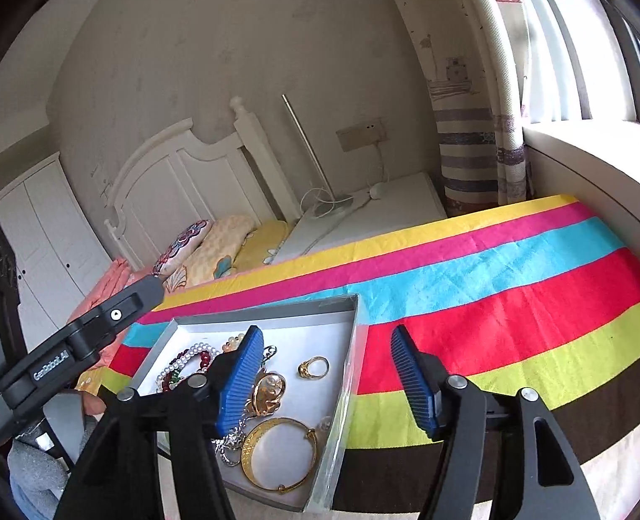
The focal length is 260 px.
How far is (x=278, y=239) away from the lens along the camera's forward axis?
3.121ft

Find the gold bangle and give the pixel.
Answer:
[279, 454]

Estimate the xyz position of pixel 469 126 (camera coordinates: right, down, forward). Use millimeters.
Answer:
(350, -319, 474)

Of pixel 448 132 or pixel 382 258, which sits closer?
pixel 382 258

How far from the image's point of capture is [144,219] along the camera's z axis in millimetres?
1335

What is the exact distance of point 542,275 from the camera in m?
0.163

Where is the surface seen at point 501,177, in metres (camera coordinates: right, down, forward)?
(0.330, -0.153, 0.368)

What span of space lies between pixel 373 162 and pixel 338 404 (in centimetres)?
92.4

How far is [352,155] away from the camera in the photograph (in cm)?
92.1

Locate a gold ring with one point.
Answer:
[314, 366]

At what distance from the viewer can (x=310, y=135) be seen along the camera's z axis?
91.1 centimetres

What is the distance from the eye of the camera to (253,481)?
0.127 meters

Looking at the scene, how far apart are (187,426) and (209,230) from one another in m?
1.148

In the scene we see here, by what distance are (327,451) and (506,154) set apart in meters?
0.459

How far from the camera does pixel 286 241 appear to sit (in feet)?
2.861

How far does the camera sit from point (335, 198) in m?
0.992

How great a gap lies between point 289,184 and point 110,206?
1386 millimetres

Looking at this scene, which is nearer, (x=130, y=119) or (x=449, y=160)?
(x=449, y=160)

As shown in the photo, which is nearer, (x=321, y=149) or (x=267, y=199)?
(x=321, y=149)
